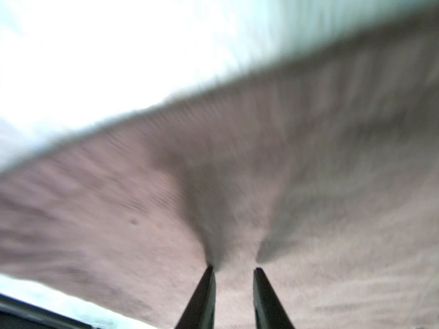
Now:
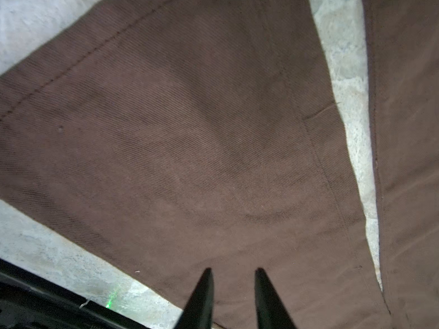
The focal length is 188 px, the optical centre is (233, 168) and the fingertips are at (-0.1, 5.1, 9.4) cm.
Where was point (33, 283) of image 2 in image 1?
[32, 312]
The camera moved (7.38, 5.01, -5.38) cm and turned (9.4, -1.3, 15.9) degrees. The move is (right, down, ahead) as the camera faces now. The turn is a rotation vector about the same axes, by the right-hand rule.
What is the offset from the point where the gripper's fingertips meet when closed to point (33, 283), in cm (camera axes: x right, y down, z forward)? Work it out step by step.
In image 1: (32, 312)
Lens distortion: small
Corrected for the turn = (32, 312) rotated by (-9.4, 1.3, -15.9) degrees = (63, 425)
Parallax in y = 425 − 283 = 142 px
Pixels from centre = 425 − 168 = 257 px
Depth = (focal length × move down − pixels from centre × move ahead) / parallax = (188 × 5.01 − 257 × (-5.38)) / 142 = (941.88 − (-1382.66)) / 142 = 2324.54 / 142 = 16.4 cm
Right of the camera ≈ -17.5 cm
Down from the camera ≈ 9.4 cm
From the fingertips = (right, down, depth) − fingertips = (-17.5, 9.4, 16.4) − (-0.1, 5.1, 9.4) = (-17.4, 4.3, 7.0) cm
Between the fingers? no
